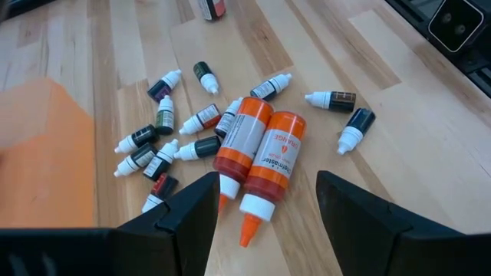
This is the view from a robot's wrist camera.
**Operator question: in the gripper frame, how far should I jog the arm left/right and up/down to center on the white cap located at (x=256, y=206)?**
left 0.3 centimetres, down 6.1 centimetres

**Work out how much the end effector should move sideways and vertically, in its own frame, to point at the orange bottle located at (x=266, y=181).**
right 0.5 centimetres, down 4.4 centimetres

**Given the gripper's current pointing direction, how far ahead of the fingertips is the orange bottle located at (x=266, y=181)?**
about 8.1 centimetres

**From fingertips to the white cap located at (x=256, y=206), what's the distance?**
about 9.4 centimetres

